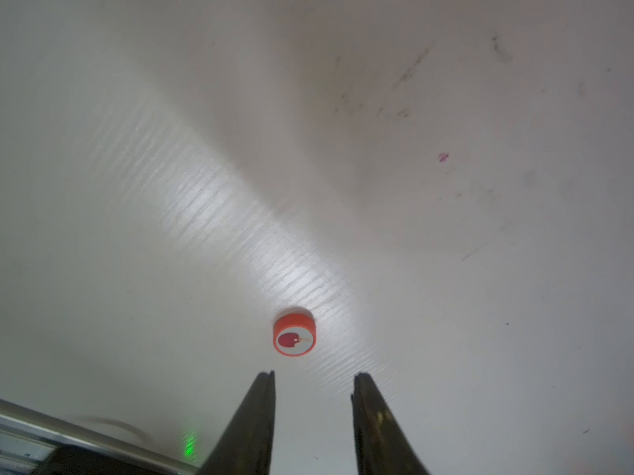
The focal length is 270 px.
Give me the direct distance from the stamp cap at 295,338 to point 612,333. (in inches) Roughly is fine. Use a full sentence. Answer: Measured point to point, the stamp cap at 295,338 and point 612,333 are 9 inches apart.
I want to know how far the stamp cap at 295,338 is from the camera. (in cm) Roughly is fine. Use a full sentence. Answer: The camera is separated from the stamp cap at 295,338 by 16 centimetres.
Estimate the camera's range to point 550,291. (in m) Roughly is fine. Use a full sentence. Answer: Relative to the camera, point 550,291 sits at a depth of 0.17 metres.
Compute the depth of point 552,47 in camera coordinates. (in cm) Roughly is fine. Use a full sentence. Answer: Point 552,47 is at a depth of 11 centimetres.
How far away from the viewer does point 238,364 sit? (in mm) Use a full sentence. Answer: The range from the camera to point 238,364 is 172 millimetres.
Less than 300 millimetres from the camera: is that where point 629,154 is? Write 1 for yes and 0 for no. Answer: 1
